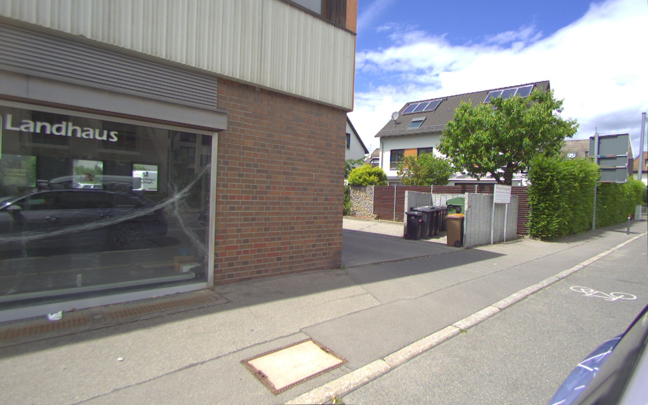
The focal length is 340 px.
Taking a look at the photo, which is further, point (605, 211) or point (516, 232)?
point (605, 211)

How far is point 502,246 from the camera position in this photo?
33.3ft

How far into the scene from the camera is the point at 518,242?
11.0 metres

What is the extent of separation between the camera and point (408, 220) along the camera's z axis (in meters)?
11.6

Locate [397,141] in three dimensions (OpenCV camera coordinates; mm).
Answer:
(6939, -4862, 29866)

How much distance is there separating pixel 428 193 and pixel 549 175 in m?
4.31

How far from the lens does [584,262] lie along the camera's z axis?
823cm

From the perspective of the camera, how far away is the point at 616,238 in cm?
1328

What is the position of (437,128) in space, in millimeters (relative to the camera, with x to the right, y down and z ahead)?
(9479, -5433, 26981)

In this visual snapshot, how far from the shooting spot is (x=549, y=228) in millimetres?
12016

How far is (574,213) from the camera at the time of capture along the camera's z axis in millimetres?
12955

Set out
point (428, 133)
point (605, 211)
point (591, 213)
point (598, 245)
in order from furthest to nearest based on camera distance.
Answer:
point (428, 133)
point (605, 211)
point (591, 213)
point (598, 245)

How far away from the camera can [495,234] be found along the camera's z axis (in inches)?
441

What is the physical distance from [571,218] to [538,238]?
8.06 ft

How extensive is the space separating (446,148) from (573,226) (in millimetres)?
6021

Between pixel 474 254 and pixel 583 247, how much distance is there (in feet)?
15.3

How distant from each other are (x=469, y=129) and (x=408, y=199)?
5.93 meters

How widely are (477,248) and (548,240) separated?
4.44m

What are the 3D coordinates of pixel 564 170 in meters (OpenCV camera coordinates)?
(8.83, -0.98, 12.09)

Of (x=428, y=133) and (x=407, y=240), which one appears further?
(x=428, y=133)

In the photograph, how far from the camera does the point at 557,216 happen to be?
1199 cm

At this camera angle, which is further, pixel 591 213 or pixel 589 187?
pixel 591 213

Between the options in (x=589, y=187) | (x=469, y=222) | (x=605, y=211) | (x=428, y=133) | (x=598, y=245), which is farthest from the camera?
(x=428, y=133)
